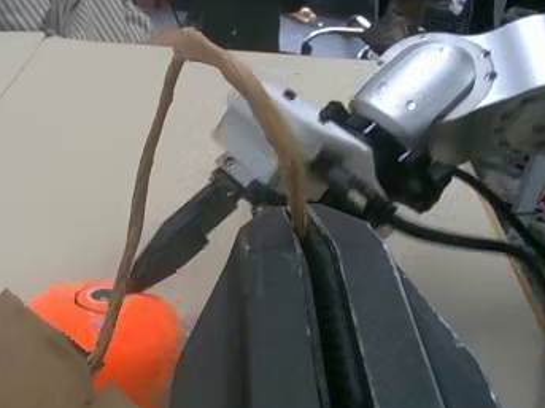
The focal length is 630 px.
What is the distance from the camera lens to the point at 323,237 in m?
0.082

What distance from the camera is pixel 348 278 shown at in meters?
0.073

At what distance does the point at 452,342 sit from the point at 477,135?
0.253m

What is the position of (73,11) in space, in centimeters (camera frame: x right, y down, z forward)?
(-31.3, -30.4, 95.5)

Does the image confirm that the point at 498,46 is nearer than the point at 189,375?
No

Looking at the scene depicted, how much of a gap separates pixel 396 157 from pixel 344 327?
0.773ft

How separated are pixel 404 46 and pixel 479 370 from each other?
0.279 metres

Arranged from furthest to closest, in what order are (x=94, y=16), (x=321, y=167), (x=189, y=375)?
(x=94, y=16), (x=321, y=167), (x=189, y=375)

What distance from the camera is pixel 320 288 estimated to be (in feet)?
0.249

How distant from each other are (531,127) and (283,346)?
0.276m

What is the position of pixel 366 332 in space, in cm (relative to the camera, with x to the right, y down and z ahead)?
(1.0, 1.3, 6.6)

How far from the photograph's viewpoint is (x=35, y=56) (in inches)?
27.00

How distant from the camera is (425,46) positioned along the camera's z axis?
0.311 metres

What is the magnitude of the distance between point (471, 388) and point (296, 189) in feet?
0.124

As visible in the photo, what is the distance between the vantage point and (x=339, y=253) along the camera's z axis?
3.07 inches

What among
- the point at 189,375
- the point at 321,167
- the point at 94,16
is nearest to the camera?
the point at 189,375

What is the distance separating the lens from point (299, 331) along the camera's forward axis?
6.6 centimetres

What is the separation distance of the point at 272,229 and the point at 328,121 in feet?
0.679

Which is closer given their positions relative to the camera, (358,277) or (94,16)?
(358,277)

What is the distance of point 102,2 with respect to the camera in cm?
98.0

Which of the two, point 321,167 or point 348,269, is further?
point 321,167

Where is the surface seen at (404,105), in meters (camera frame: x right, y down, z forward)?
(0.060, -0.046, 0.291)

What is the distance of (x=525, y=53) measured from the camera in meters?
0.302
